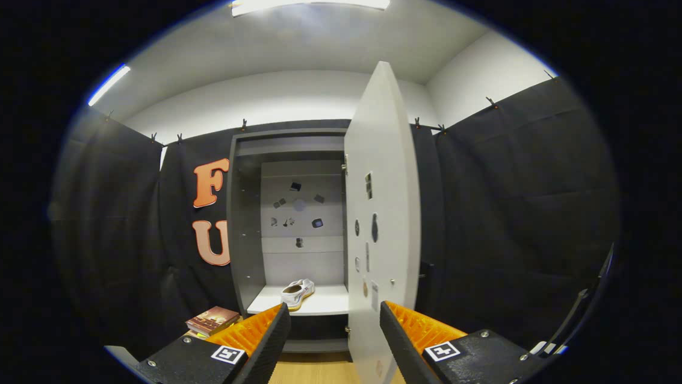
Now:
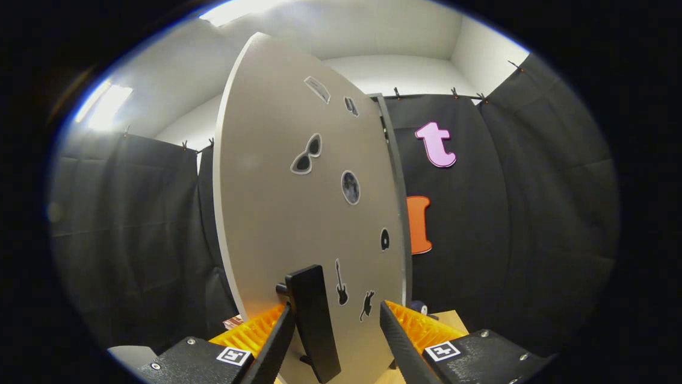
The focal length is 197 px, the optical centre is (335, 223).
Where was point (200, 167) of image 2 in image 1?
[163, 163]
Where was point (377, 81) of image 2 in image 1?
[351, 99]
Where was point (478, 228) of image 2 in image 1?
hidden
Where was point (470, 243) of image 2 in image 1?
hidden
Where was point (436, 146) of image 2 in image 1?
hidden
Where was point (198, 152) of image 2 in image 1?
[163, 146]
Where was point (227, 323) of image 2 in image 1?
[189, 323]
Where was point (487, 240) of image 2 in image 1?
[423, 254]
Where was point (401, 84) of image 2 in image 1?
hidden
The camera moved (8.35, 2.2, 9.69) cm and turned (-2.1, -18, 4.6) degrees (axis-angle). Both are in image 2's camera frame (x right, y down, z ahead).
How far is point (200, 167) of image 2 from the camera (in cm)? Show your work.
Same point in image 1: (163, 163)
Lens distortion: too large to triangulate
Depth by eye ≈ 113.8 cm
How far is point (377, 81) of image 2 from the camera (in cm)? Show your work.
Same point in image 1: (351, 99)
Lens distortion: too large to triangulate
Depth by eye ≈ 110.0 cm
